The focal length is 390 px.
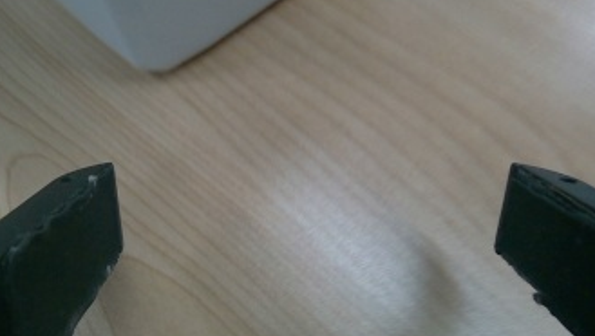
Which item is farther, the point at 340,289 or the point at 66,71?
the point at 66,71

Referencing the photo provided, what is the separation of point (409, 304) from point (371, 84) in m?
0.078

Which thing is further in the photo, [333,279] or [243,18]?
[243,18]

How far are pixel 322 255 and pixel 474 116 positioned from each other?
0.075 meters

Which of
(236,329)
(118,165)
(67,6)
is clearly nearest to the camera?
(236,329)

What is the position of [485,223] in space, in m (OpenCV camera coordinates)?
(0.058, 0.017, 0.126)

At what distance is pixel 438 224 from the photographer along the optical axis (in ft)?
0.410

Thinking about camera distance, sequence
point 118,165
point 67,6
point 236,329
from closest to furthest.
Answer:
point 236,329 → point 118,165 → point 67,6

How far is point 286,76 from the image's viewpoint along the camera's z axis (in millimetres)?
148

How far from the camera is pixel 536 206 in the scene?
81mm

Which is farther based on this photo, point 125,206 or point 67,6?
point 67,6

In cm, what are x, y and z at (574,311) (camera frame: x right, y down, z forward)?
(5.0, 2.6, 7.5)

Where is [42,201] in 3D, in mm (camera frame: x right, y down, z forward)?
(-46, 6, 68)

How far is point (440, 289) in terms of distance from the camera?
0.116 m

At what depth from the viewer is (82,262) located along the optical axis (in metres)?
0.071

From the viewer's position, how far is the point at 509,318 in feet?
0.373

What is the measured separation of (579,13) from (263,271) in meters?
0.167

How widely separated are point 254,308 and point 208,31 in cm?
9.6

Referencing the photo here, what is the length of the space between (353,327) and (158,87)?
0.106 meters

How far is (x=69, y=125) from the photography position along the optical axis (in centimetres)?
13.6

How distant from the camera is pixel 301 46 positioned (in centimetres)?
15.5

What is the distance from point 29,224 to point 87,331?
0.061 m

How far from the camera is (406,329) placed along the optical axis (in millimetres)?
111
